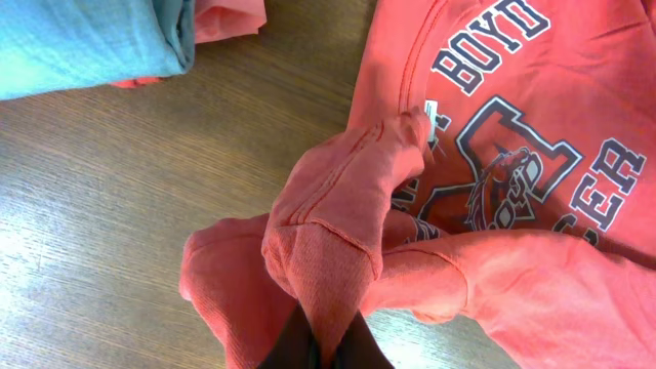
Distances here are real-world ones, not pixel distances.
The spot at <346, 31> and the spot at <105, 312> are 288mm apart.
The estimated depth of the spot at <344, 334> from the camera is 66mm.
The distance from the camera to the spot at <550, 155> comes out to 273mm.
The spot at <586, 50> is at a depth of 268mm.
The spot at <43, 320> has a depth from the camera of 254mm.
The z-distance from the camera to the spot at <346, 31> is 250mm.
